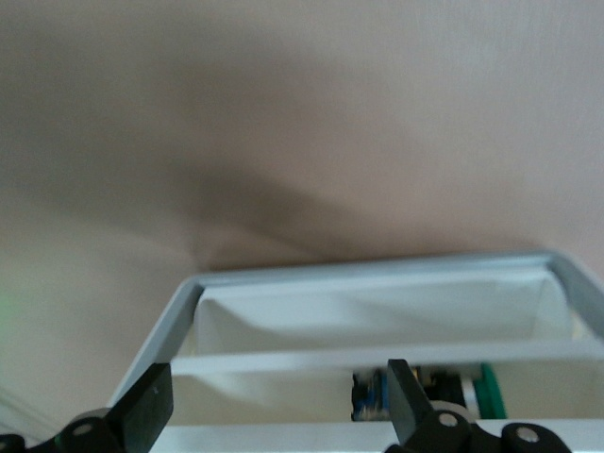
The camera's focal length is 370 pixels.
Does the surface at [409, 431] appear closer to the camera than the surface at [428, 374] in this picture?
yes
For my depth test, please say which of the surface at [461, 432] and the surface at [415, 112] is the farther object.
surface at [415, 112]
How far from the camera would you say the surface at [319, 86] is in millimetres?
216
